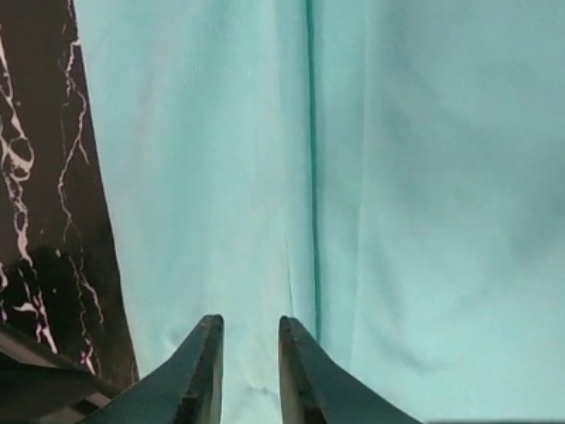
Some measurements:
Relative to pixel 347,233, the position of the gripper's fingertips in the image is lower.
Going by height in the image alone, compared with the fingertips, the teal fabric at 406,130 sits higher.
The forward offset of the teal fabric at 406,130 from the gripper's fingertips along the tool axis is 6.7 cm.
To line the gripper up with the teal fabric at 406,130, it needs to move 5.1 cm right.
